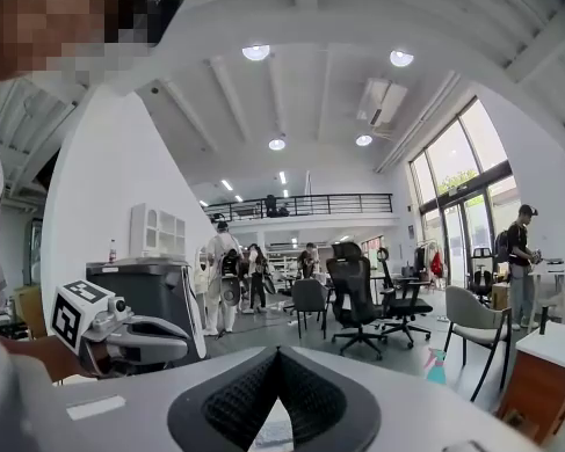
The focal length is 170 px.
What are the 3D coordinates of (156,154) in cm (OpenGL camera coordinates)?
(-215.7, 131.6, -263.7)

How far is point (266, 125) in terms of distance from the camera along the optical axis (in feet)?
20.224

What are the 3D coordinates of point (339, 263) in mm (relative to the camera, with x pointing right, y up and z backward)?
(587, -377, -1726)

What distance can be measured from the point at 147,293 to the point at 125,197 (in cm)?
194.5

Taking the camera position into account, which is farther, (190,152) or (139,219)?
(190,152)

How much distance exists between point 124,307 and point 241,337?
8.236 ft

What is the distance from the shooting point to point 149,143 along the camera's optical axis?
2.445 m

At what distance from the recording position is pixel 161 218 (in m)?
2.406

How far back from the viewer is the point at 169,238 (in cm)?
254.0

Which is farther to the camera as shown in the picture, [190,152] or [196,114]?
[190,152]

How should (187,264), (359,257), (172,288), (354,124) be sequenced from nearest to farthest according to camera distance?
(172,288)
(187,264)
(359,257)
(354,124)

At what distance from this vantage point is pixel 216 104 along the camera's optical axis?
16.023 ft

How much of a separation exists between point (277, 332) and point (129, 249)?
8.097 feet

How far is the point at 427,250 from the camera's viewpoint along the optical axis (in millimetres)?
4241

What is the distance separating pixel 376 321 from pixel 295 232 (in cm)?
469.0

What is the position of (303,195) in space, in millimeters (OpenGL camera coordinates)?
(799, 1194, -6806)

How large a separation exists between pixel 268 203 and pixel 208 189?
2541 mm

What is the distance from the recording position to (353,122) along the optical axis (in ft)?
18.686

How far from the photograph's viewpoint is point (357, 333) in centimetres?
167.7

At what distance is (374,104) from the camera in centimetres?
412.6

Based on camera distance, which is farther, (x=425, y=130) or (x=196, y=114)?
(x=196, y=114)

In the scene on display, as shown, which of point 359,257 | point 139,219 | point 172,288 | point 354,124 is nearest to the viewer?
point 172,288

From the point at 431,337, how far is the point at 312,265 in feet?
7.886
